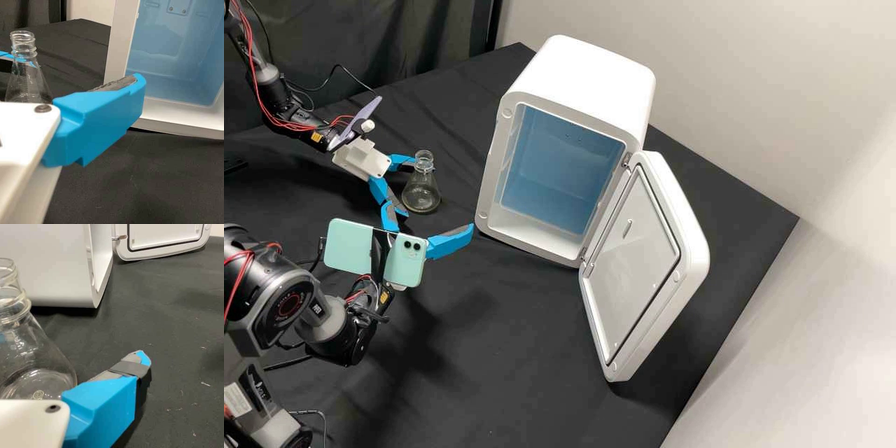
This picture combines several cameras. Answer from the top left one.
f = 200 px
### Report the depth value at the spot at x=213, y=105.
About 427 millimetres.

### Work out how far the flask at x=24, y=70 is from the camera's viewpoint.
About 264 millimetres.

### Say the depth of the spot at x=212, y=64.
About 448 millimetres.

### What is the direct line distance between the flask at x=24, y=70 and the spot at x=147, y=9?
About 293 millimetres.

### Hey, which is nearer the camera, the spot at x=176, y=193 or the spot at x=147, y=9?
The spot at x=176, y=193.

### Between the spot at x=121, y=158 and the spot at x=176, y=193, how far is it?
About 94 millimetres.

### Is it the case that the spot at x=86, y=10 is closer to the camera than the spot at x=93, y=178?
No.

